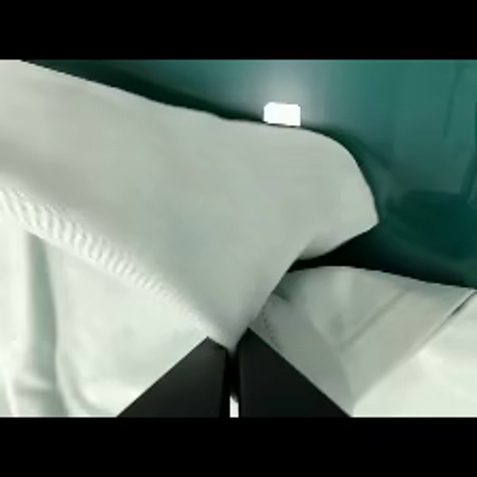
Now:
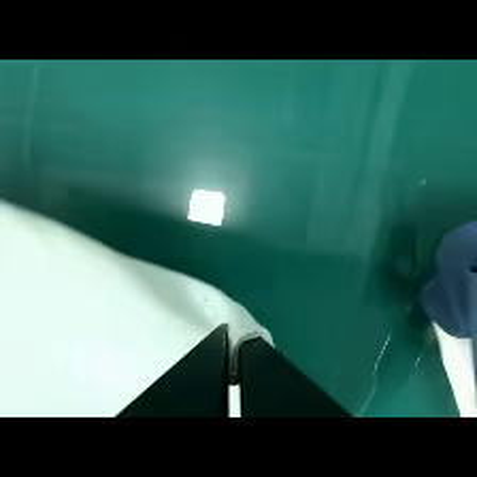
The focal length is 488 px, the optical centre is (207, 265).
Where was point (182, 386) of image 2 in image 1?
on the gripper
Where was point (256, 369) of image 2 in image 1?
on the gripper
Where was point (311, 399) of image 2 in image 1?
on the gripper
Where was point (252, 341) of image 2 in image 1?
on the gripper
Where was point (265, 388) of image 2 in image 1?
on the gripper
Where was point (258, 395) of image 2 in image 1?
on the gripper
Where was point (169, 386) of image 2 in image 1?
on the gripper
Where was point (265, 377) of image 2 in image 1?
on the gripper
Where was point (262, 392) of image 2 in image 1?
on the gripper
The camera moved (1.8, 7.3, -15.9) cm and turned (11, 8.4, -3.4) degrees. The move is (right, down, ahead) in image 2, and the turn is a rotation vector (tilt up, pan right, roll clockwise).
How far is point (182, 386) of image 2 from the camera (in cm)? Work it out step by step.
Same point in image 1: it moves with the camera, so can't triangulate
Depth by eye ≈ 11.7 cm
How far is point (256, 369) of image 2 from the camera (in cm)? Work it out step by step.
Same point in image 1: it moves with the camera, so can't triangulate
Depth by eye ≈ 13.2 cm
